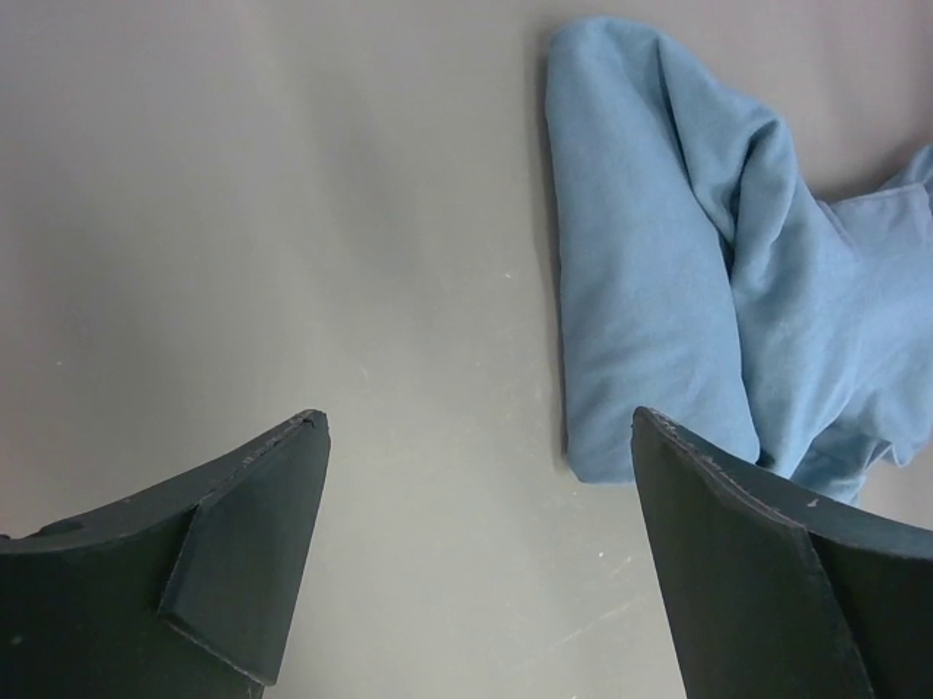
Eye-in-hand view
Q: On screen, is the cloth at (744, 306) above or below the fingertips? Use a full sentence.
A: The cloth at (744, 306) appears above the fingertips in the photo.
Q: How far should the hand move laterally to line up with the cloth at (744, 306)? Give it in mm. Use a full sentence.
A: The arm's lateral step to align the jaws with the cloth at (744, 306) is 143 millimetres to the right.
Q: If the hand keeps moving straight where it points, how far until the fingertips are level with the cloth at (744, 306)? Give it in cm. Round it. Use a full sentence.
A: The gripper's remaining advance to be level with the cloth at (744, 306) is 13 centimetres.
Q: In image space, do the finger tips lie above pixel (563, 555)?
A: Yes.
